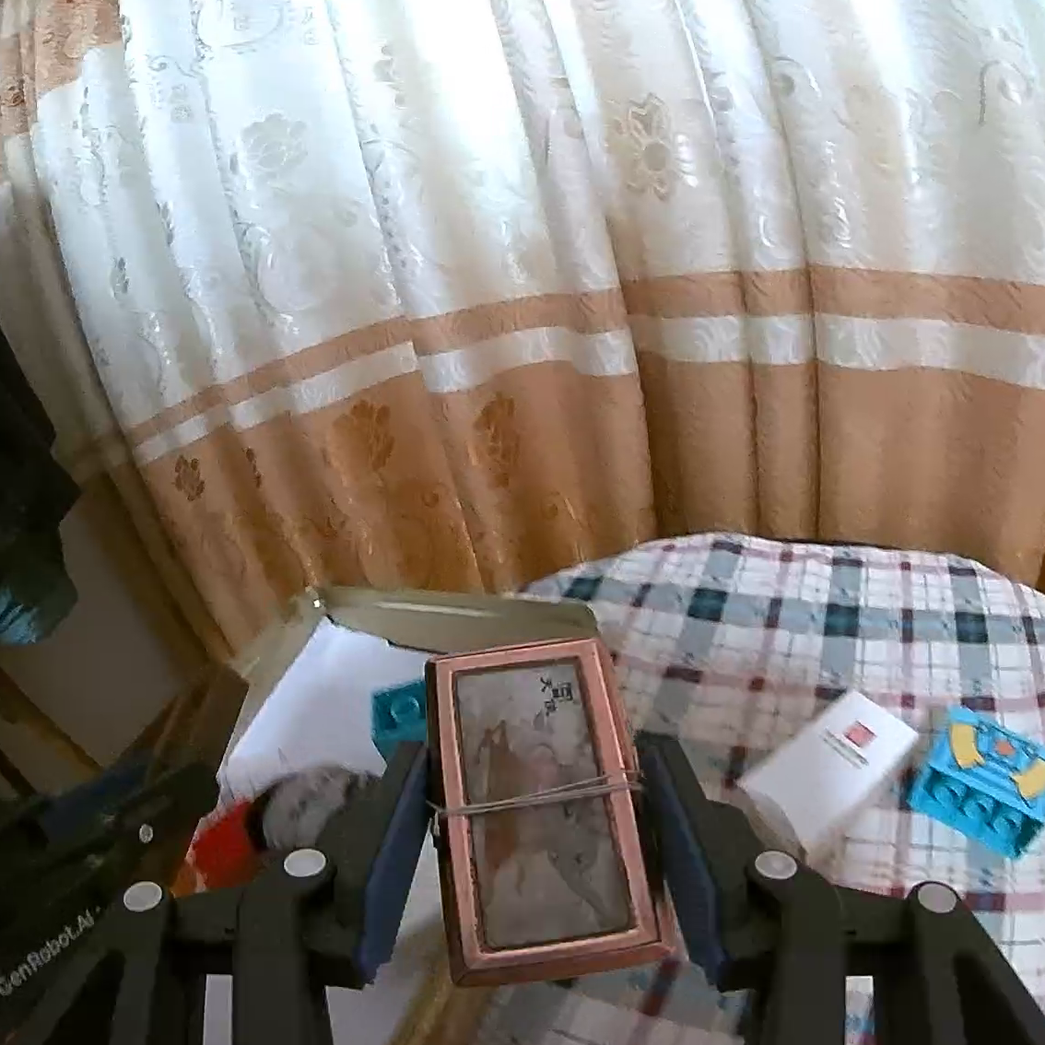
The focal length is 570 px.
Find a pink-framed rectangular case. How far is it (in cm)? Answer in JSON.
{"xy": [546, 890], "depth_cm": 9.5}
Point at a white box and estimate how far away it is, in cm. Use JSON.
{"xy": [803, 794], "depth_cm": 19.5}
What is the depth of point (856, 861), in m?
0.188
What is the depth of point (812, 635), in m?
0.291
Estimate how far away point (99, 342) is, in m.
0.618
